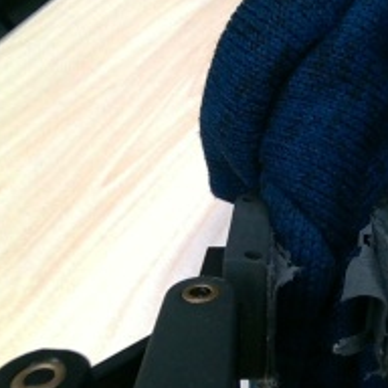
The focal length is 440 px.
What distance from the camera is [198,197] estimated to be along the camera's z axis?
233mm

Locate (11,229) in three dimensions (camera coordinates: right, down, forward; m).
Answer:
(-0.098, 0.020, 0.261)

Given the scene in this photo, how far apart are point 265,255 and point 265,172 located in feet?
0.069

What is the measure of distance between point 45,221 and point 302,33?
0.208m

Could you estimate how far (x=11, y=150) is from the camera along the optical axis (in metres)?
0.296

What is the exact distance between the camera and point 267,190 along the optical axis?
89mm

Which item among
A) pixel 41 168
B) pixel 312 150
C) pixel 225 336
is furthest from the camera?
pixel 41 168

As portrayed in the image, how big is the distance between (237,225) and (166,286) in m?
0.136

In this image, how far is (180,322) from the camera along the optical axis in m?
0.065

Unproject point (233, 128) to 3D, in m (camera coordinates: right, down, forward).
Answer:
(0.008, -0.013, 0.090)

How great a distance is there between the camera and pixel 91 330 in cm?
21.4

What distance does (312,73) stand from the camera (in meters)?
0.082

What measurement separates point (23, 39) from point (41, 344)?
0.238 meters

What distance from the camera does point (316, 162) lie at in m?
0.082

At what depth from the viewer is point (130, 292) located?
218mm

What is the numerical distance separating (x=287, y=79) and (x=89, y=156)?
203mm

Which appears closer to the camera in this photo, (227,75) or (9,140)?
(227,75)

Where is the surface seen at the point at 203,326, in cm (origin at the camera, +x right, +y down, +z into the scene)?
(0.1, 1.9, 6.4)

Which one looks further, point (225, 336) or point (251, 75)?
point (251, 75)

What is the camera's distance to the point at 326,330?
0.086 m

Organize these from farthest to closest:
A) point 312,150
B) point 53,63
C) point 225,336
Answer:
point 53,63 → point 312,150 → point 225,336

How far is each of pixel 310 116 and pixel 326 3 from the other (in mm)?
24

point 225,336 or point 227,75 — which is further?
point 227,75
